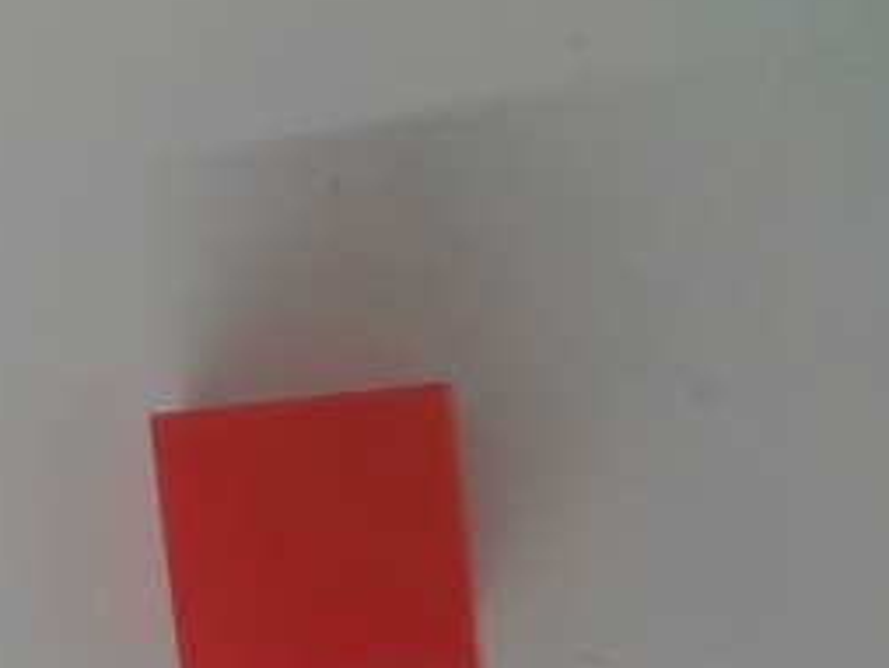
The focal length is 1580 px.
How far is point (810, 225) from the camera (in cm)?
29.7
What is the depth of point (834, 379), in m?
0.297
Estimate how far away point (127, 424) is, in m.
0.307
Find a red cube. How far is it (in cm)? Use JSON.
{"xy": [320, 547], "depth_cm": 25.3}
